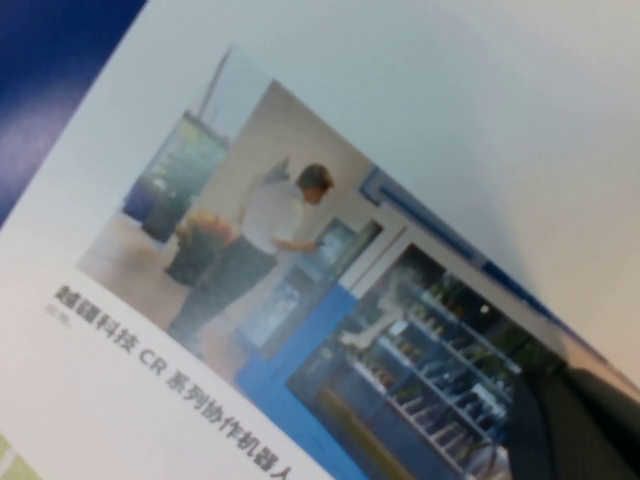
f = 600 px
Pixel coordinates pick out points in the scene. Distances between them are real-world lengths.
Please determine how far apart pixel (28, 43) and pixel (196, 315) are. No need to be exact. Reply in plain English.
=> The distance of pixel (28, 43) from pixel (196, 315) is about 7 cm.
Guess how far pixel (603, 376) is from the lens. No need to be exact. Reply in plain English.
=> Pixel (603, 376) has a depth from the camera of 12 cm.
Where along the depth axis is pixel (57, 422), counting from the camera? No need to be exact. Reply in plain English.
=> Along the camera's viewing axis, pixel (57, 422) is 14 cm out.
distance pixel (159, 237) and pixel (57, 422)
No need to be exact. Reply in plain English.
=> A straight line from pixel (159, 237) to pixel (57, 422) would be 5 cm long.
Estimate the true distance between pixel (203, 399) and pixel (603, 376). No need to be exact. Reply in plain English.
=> The direct distance between pixel (203, 399) and pixel (603, 376) works out to 8 cm.
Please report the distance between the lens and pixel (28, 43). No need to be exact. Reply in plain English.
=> From where the picture was taken, pixel (28, 43) is about 13 cm away.
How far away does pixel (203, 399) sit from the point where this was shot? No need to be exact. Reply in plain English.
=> Pixel (203, 399) is at a depth of 13 cm.
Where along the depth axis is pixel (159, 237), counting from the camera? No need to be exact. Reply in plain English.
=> By my estimate, pixel (159, 237) is 13 cm from the camera.
